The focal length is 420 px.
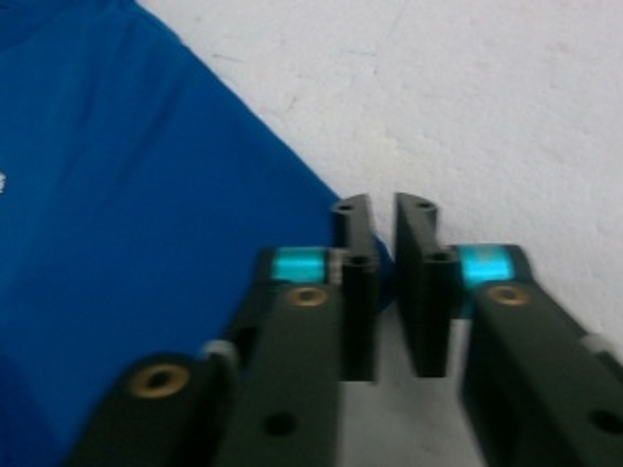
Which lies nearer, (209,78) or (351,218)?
(351,218)

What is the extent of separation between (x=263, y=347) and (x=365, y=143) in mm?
88

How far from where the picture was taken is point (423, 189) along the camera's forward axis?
4.73 inches

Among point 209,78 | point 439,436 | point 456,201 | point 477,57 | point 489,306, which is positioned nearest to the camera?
point 489,306

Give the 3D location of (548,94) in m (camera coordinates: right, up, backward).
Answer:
(0.073, 0.043, -0.125)

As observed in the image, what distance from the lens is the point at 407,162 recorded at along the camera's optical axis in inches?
4.94

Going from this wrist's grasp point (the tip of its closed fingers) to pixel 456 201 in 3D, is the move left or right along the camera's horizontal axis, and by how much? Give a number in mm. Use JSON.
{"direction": "right", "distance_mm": 25}

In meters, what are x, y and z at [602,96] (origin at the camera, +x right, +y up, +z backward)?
(0.087, 0.041, -0.120)

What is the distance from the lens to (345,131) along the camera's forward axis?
13.7 cm

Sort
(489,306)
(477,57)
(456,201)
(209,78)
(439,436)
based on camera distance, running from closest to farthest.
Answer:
(489,306)
(439,436)
(456,201)
(477,57)
(209,78)

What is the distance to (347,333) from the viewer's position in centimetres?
8.3

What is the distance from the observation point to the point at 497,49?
137 mm

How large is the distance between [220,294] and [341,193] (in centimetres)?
4.6

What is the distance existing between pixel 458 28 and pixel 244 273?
0.375 feet

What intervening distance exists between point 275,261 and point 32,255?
3.76 inches

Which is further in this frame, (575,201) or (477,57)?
(477,57)

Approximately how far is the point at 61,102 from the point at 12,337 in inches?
3.65

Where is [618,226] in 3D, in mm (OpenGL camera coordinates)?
(78, 2, -102)

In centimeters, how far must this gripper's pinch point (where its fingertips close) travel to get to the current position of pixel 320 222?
1.6

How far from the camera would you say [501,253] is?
3.16 inches

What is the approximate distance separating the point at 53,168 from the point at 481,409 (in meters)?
0.155

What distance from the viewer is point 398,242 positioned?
9.5 cm

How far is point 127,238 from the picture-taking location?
5.35 inches

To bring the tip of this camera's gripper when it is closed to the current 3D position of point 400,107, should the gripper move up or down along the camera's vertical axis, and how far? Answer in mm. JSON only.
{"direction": "up", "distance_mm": 47}

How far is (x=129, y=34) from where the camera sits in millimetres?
179

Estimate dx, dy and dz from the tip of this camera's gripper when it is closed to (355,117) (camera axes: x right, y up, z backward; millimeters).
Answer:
(-1, 44, -27)
